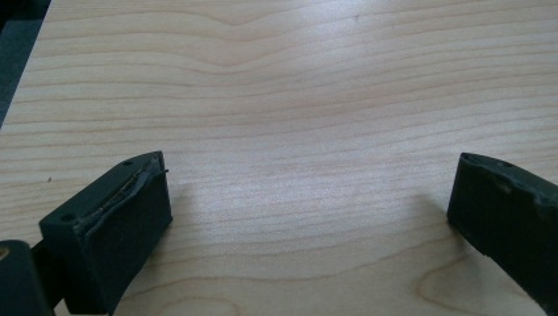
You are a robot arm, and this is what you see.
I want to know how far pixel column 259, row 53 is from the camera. 14.6cm
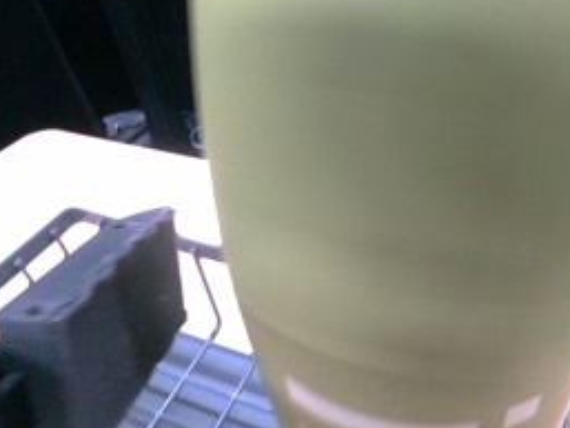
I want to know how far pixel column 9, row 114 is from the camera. 117.7cm
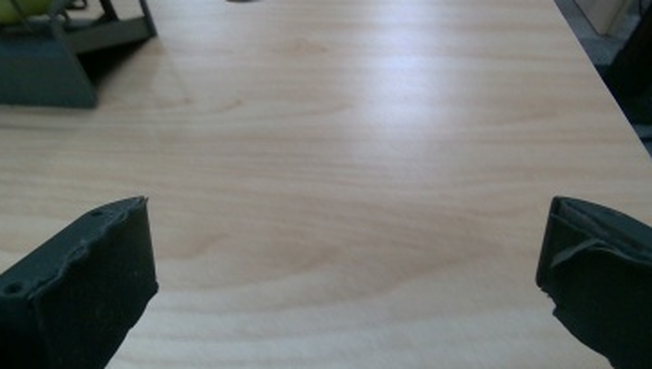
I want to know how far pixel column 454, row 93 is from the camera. 23.5cm
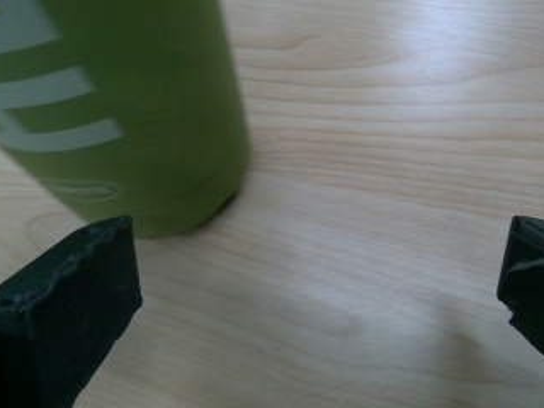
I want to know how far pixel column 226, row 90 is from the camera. 10.6cm
